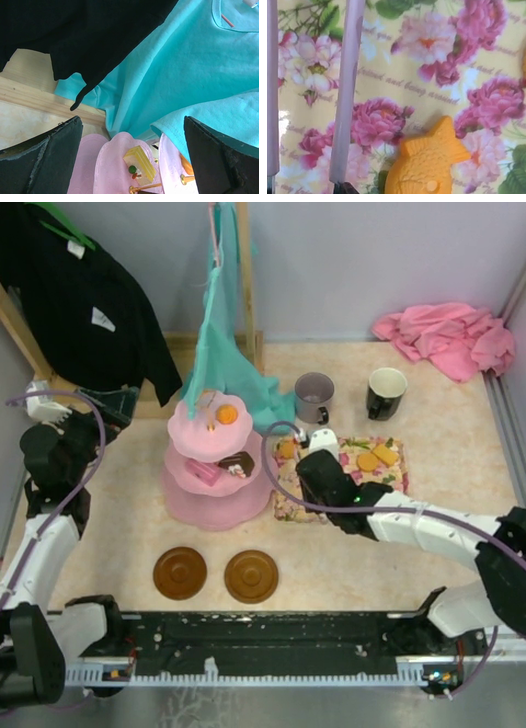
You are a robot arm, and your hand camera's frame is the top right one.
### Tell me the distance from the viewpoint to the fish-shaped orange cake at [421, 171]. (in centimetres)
19.8 centimetres

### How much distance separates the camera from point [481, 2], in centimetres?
23.2 centimetres

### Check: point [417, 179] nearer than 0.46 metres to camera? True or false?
True

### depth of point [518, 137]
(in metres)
0.231 metres

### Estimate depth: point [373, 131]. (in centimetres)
21.1 centimetres

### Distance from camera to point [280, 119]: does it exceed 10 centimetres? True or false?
True

